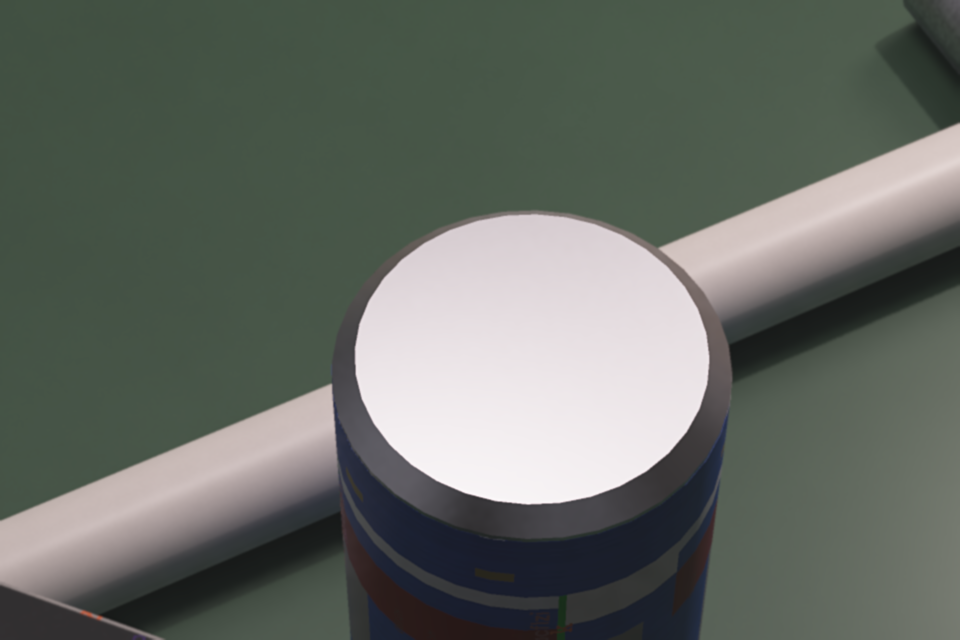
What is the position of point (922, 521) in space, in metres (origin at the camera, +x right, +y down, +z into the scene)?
(0.092, 0.042, 0.583)

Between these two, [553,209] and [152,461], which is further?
[553,209]

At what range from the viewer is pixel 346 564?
0.500 metres

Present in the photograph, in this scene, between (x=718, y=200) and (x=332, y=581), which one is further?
(x=718, y=200)

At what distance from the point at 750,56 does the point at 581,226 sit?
19.6cm

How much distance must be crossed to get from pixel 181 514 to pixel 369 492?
0.357 feet

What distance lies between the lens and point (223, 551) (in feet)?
1.846

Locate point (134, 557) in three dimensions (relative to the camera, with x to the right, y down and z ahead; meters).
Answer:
(-0.068, 0.047, 0.554)

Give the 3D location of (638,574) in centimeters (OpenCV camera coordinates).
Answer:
(2.6, 4.2, 46.1)

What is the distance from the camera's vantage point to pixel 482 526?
0.443m

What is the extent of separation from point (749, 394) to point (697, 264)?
0.032 meters

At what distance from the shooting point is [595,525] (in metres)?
0.443

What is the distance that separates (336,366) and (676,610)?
0.075 meters

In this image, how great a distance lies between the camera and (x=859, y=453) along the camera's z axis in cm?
59.2

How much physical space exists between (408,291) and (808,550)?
148 mm

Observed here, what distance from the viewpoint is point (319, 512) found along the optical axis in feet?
1.867

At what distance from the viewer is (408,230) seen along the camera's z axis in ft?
2.059

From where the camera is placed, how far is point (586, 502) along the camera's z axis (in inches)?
17.40

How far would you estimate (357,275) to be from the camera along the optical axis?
620 mm

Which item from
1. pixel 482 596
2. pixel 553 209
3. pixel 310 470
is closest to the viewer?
pixel 482 596

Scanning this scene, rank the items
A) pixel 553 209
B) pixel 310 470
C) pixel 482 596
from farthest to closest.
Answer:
pixel 553 209 → pixel 310 470 → pixel 482 596

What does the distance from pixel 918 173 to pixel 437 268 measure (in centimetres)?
17.2
